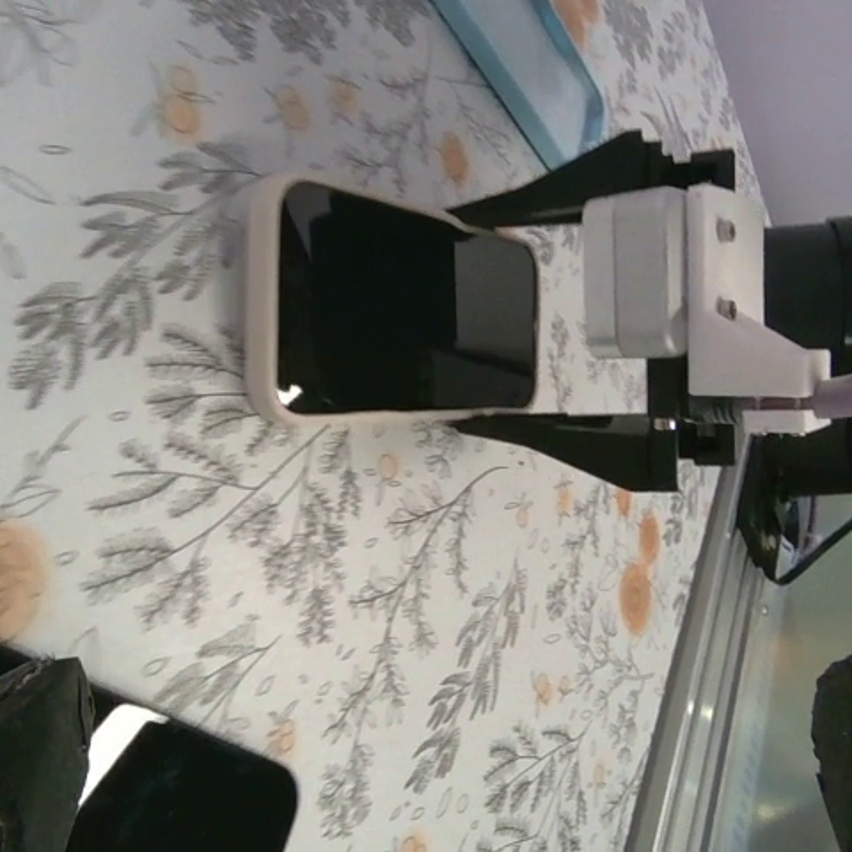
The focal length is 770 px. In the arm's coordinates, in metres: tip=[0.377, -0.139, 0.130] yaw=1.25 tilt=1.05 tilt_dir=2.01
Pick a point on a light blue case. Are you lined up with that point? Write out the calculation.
Light blue case: pixel (570, 96)
Spot straight below the gripper: (21, 652)
Error right in the image ≈ 0.260 m
Error up in the image ≈ 0.275 m
Image right, in the arm's axes = (cos(yaw), sin(yaw)) = (cos(1.25), sin(1.25)) = (0.315, 0.949)
Image up, in the arm's axes = (-sin(yaw), cos(yaw)) = (-0.949, 0.315)
Move = error right · image right + error up · image up = 0.260 · (0.315, 0.949) + 0.275 · (-0.949, 0.315) = (-0.179, 0.333) m
Target = tip + move = (0.377, -0.139) + (-0.179, 0.333) = (0.198, 0.194) m
Length of the move = √((-0.179)² + 0.333²) = 0.378 m
Lined up (within 0.02 m)? 0.378 ≥ 0.02, so no
